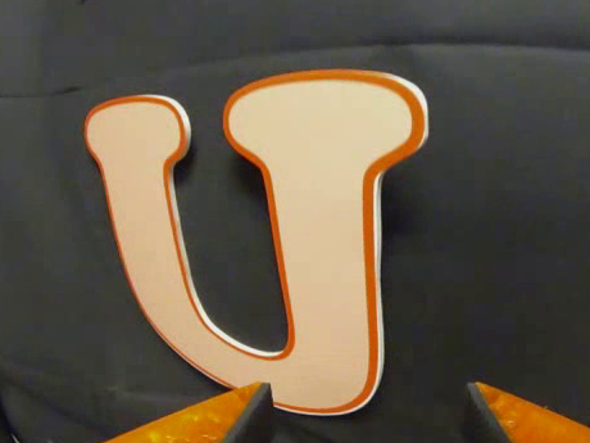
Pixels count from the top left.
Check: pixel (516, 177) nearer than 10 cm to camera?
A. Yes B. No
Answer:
B
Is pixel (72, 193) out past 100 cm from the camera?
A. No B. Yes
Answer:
A
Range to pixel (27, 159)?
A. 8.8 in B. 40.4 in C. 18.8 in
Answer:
C
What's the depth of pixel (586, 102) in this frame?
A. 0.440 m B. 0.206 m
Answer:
B
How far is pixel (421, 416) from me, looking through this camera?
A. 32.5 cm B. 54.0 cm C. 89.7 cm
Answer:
A
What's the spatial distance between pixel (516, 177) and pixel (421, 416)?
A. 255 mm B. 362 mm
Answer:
A
